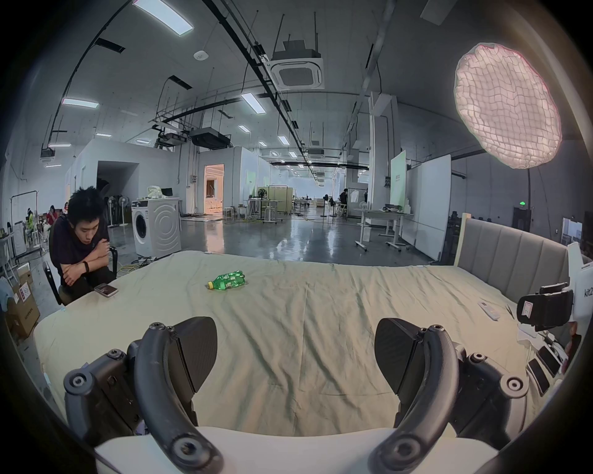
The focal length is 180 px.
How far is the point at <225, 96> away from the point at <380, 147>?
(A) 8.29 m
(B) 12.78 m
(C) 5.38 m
(C)
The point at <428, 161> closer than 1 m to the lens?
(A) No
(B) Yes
(A)
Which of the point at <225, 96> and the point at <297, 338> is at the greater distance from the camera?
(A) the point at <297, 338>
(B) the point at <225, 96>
(B)
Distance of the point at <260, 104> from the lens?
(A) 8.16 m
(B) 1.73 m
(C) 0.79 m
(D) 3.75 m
(D)
